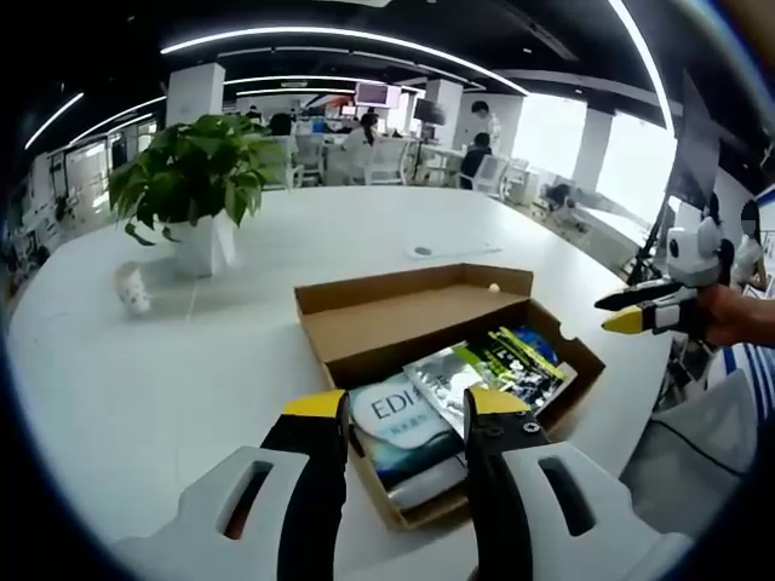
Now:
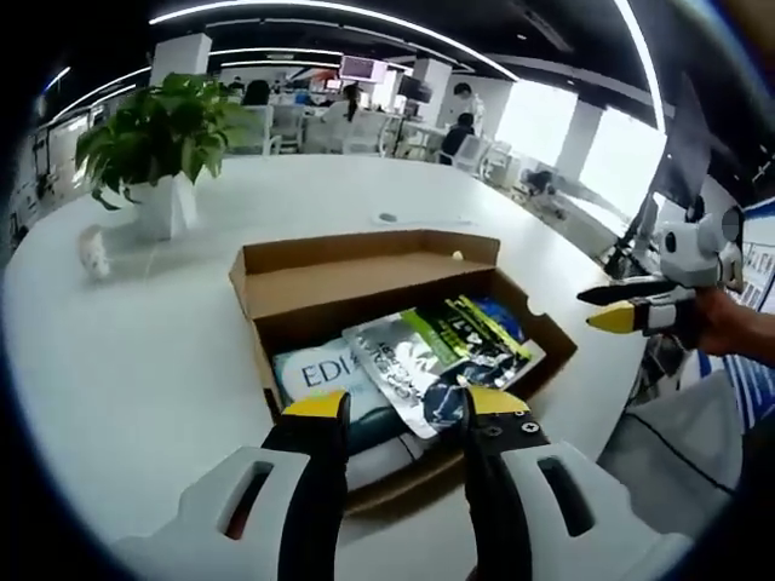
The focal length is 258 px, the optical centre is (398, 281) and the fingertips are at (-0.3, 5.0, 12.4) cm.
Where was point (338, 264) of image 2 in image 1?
[384, 301]
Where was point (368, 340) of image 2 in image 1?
[428, 374]
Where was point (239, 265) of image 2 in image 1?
[297, 311]
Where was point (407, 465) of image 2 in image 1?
[462, 480]
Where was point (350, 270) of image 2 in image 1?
[399, 308]
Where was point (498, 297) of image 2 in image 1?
[534, 325]
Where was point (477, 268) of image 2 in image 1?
[514, 300]
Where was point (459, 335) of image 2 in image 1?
[503, 364]
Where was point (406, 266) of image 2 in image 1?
[448, 301]
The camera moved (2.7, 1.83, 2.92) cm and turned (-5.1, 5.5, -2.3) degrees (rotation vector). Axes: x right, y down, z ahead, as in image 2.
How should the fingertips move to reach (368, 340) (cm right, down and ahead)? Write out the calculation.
Same point in image 1: (428, 374)
Lens distortion: too large to triangulate
Estimated depth: about 21.4 cm
Right of the camera: about -2.6 cm
Down from the camera: about 5.1 cm
Offset = (right, down, depth) - fingertips = (-2.6, 5.1, 21.4) - (-0.3, 5.0, 12.4) = (-2.3, 0.1, 9.0) cm
Between the fingers? no
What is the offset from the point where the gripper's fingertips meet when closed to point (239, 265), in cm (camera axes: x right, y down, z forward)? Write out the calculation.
Same point in image 1: (297, 311)
Lens distortion: too large to triangulate
Estimated depth: about 22.1 cm
Right of the camera: about -15.9 cm
Down from the camera: about -1.5 cm
Offset = (right, down, depth) - fingertips = (-15.9, -1.5, 22.1) - (-0.3, 5.0, 12.4) = (-15.6, -6.5, 9.7) cm
Between the fingers? no
